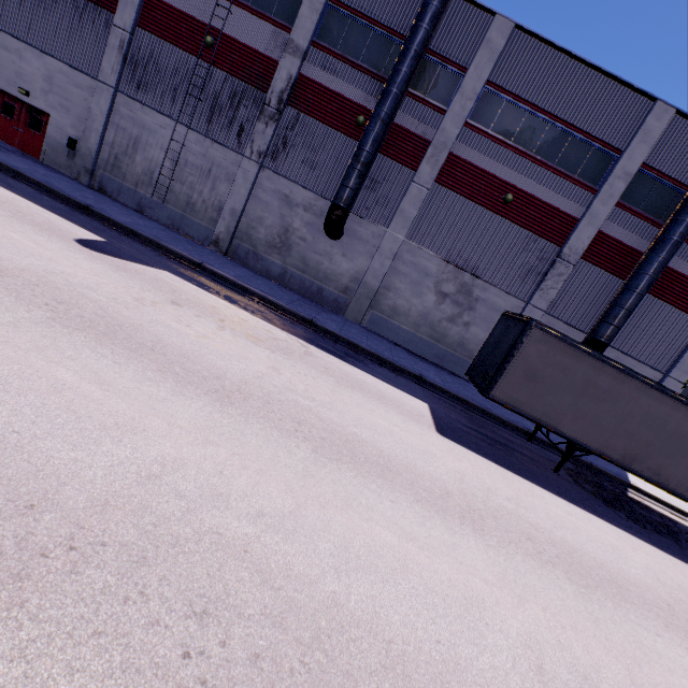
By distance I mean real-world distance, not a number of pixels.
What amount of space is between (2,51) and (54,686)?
1071 inches

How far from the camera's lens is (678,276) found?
1664 cm

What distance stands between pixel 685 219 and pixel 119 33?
26.9 metres

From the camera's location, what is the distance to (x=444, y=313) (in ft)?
59.0

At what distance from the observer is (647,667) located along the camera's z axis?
16.1 feet

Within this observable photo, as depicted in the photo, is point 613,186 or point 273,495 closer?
point 273,495

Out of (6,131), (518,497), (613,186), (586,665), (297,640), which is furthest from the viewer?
(6,131)

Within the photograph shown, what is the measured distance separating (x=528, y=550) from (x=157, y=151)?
21.8 m

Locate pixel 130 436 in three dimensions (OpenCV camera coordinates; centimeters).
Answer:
(-266, 116, 429)

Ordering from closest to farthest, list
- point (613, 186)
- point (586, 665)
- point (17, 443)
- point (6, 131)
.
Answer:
point (17, 443)
point (586, 665)
point (613, 186)
point (6, 131)

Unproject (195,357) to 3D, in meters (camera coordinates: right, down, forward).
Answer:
(-3.02, 0.27, 6.98)

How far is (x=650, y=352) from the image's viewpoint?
1748 centimetres

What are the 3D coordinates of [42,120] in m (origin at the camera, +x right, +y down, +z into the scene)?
(-15.64, -11.57, 17.84)

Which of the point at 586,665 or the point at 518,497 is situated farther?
the point at 518,497

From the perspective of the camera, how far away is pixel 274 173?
17.3 metres

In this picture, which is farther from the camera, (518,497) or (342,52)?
(342,52)

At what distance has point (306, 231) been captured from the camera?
1772 centimetres

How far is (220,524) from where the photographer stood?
3.77 metres

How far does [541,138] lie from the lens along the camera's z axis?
16016 millimetres

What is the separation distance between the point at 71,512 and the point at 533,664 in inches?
208

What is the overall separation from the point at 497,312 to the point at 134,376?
16767 millimetres

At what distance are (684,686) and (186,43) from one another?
2555 centimetres

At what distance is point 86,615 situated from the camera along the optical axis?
254 cm
